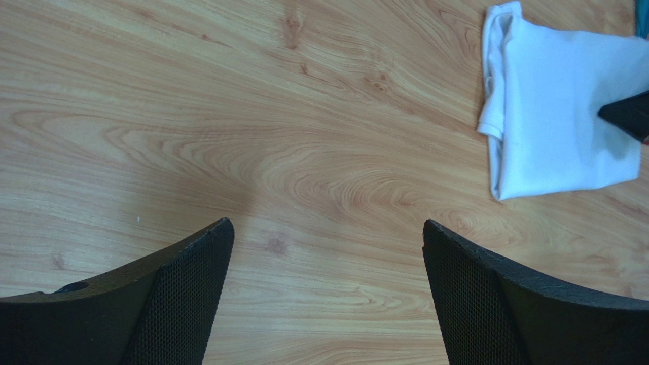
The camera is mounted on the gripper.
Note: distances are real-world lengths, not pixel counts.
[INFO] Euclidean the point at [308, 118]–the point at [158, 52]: 0.11 metres.
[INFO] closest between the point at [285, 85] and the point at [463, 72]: The point at [285, 85].
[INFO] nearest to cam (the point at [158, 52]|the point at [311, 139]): The point at [158, 52].
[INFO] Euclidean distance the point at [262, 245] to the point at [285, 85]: 0.12 metres.
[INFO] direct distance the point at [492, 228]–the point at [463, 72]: 0.17 metres.
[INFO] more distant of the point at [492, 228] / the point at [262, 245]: The point at [492, 228].
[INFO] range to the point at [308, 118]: 0.27 metres.
